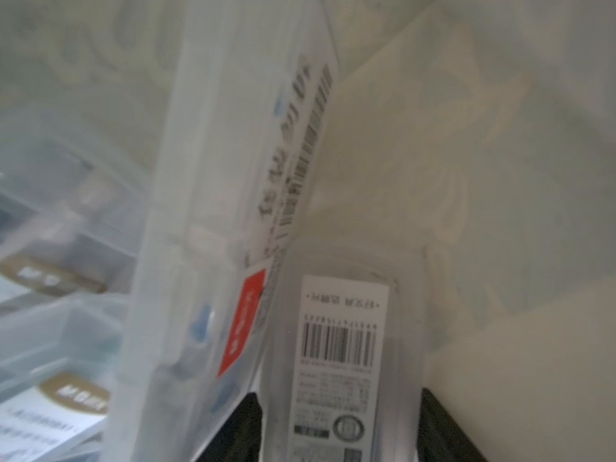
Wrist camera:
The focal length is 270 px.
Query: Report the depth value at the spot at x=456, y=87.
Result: Approx. 3.7 inches
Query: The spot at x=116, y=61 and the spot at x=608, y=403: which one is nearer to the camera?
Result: The spot at x=608, y=403
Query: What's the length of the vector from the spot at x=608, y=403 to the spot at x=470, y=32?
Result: Approx. 5.1 inches
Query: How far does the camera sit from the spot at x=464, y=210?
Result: Approx. 3.7 inches
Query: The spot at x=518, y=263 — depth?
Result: Approx. 3.5 inches
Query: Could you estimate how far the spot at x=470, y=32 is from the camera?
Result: Approx. 3.7 inches
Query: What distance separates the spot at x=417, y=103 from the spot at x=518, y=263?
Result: Approx. 2.5 inches
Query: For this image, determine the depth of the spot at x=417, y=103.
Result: Approx. 3.8 inches
